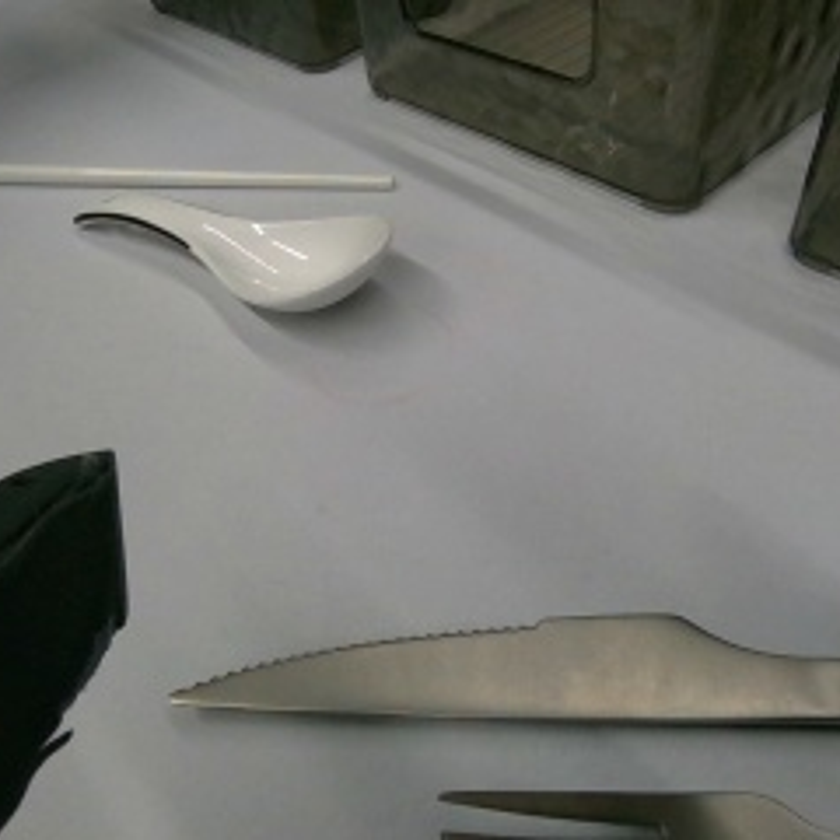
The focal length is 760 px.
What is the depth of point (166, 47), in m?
0.369
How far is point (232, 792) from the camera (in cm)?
13.5
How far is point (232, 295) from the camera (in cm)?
23.2
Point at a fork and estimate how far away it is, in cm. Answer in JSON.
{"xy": [593, 806], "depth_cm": 12.5}
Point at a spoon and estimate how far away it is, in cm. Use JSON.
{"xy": [292, 267], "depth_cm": 21.3}
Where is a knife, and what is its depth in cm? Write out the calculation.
Location: (603, 670)
Opposite edges: (559, 718), (562, 616)
Span in pixels = sqrt((562 - 559)^2 + (718 - 616)^2) = 102 px
Real span ≈ 1.9 cm
Distance = focal length * real span / span in pixels = 760 * 1.9 / 102 = 14.2 cm
